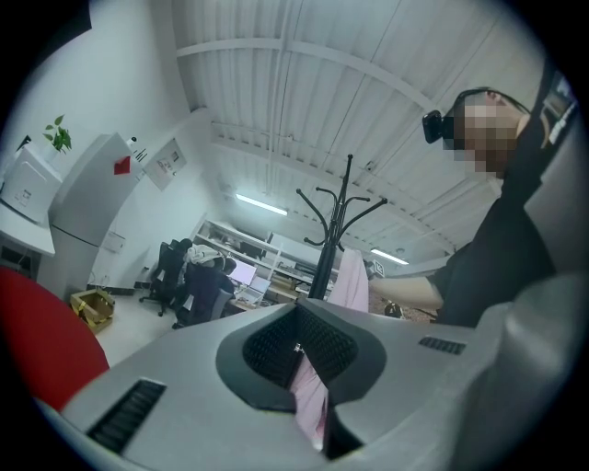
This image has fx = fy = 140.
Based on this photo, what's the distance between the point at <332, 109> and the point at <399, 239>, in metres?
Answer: 2.863 metres
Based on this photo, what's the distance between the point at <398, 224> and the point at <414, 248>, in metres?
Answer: 1.108 metres
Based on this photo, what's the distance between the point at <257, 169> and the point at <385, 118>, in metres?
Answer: 2.163 metres
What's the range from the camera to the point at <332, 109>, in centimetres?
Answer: 114.9 centimetres
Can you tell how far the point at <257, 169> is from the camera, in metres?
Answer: 2.425 metres
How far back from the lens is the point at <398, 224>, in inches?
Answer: 91.4 inches
